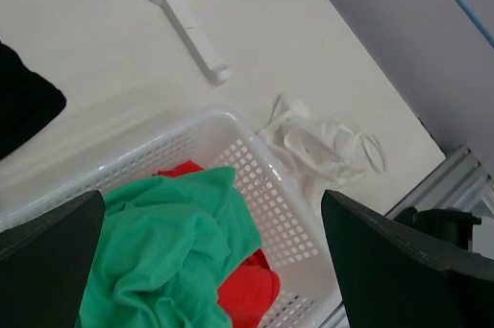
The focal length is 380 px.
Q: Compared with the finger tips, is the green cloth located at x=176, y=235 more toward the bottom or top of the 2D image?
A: bottom
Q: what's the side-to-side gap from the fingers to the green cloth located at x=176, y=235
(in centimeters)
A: left 3.3 cm
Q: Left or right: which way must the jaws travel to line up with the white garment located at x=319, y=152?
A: right
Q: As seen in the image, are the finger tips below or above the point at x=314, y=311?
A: above
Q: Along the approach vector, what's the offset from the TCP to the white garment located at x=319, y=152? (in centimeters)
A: 24.6 cm
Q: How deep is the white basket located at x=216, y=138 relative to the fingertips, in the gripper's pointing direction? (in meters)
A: 0.229 m
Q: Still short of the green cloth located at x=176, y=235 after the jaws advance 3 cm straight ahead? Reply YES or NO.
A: YES
